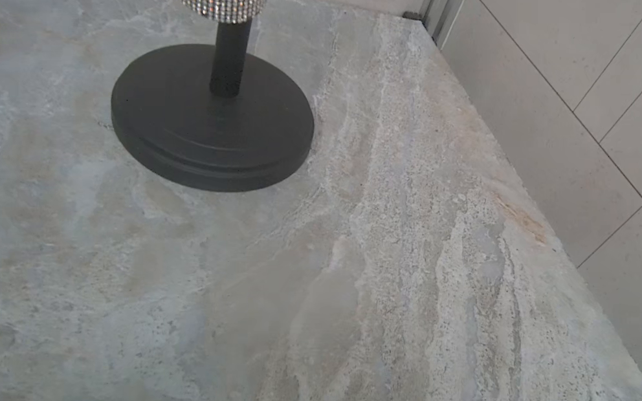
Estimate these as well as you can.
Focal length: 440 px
**Question:** From where the camera is, is the point at (x=273, y=182) the more distant one compared to the point at (x=59, y=326)? Answer yes or no.
**Answer:** yes

**Question:** Could you estimate how far the point at (x=130, y=85) is from the camera?
**Answer:** 280 mm

**Question:** Say the depth of the point at (x=489, y=160).
**Answer:** 338 mm

**Question:** How far does the point at (x=641, y=167) lie from the point of view of this shot?
**Answer:** 281 mm

**Question:** Pick the nearer of the point at (x=512, y=119) and the point at (x=464, y=46).
**Answer:** the point at (x=512, y=119)

